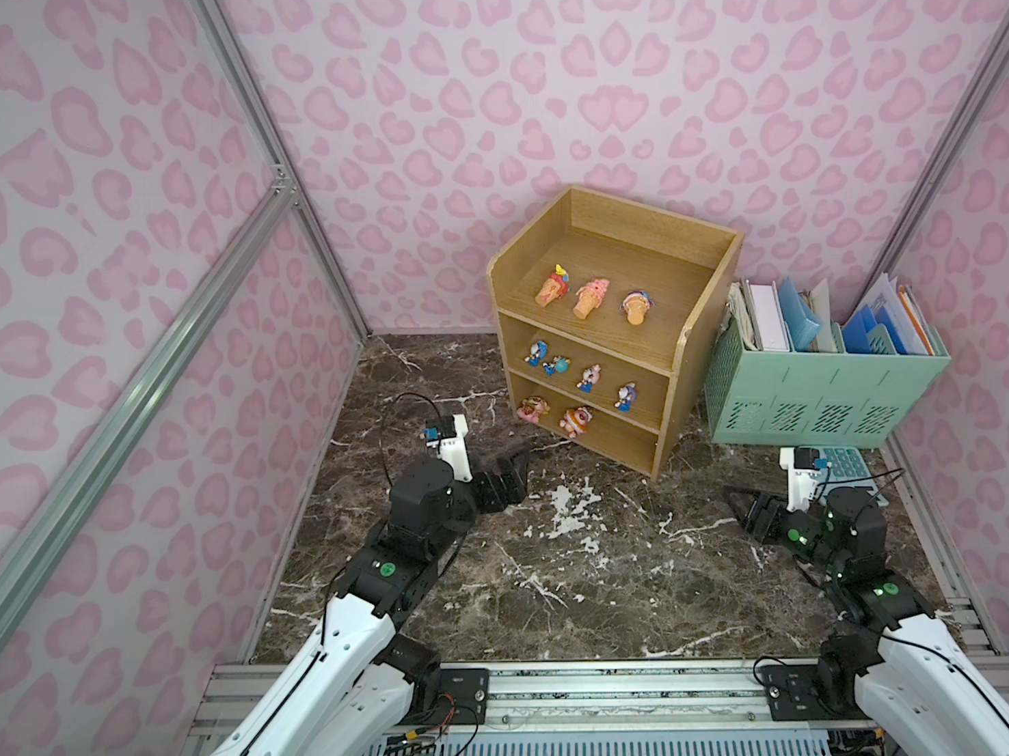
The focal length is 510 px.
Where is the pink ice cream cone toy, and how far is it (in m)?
(591, 296), 0.790 m
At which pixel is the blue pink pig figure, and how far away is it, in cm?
(591, 374), 89.2 cm
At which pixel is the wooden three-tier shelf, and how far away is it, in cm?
(606, 302), 80.8 cm
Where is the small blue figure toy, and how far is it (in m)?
(539, 349), 0.932 m
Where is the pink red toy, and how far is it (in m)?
(575, 421), 0.999 m
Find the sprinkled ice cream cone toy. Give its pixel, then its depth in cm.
(558, 283), 81.3 cm
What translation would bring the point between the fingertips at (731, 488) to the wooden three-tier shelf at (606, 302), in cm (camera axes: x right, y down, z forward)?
-19.9, -29.4, -0.1
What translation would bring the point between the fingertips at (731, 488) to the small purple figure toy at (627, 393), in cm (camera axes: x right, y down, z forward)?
-16.0, -14.9, 5.7
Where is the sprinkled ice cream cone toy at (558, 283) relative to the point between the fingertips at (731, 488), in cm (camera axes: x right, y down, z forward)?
-27.5, -32.5, 0.4
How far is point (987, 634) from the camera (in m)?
0.83
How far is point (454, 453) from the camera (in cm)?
68.4
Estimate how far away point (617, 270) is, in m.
0.88
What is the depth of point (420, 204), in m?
1.03
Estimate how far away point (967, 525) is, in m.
0.93
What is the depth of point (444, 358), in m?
1.19
